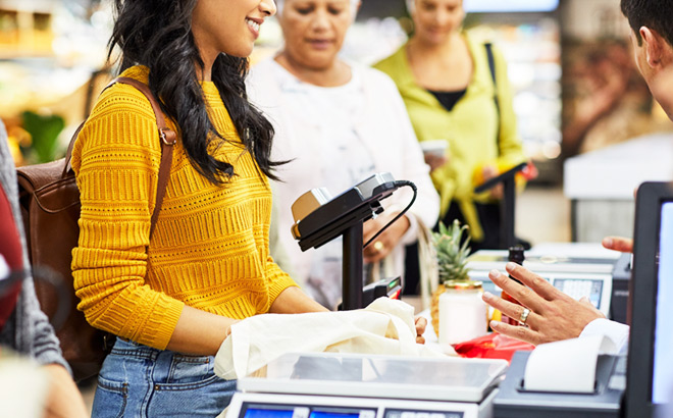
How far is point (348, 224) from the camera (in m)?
1.729
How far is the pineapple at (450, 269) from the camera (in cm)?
240.4
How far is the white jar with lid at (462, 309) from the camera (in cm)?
222.7
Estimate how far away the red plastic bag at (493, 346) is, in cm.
199.8
